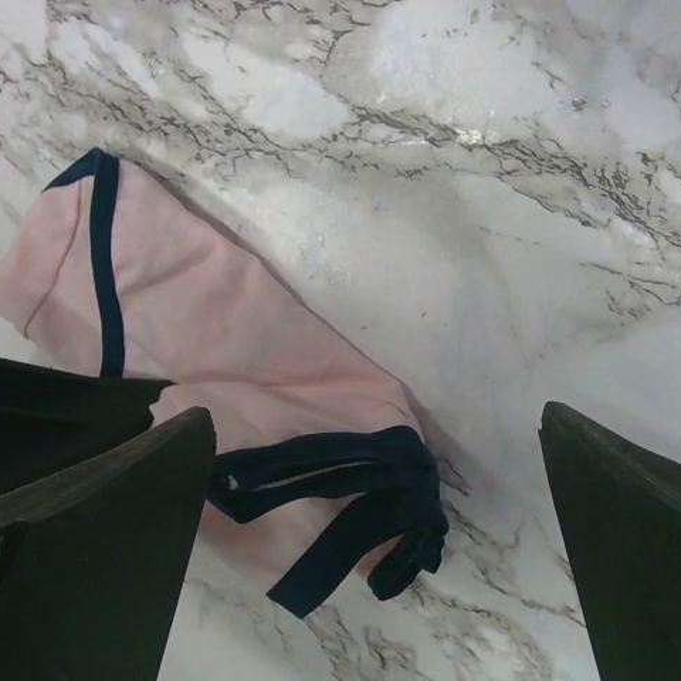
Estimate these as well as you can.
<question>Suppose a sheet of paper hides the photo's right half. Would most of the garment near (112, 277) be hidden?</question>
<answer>no</answer>
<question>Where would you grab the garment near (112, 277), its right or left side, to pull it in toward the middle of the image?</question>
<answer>right</answer>
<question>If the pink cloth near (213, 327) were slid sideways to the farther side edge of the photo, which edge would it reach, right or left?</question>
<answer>right</answer>
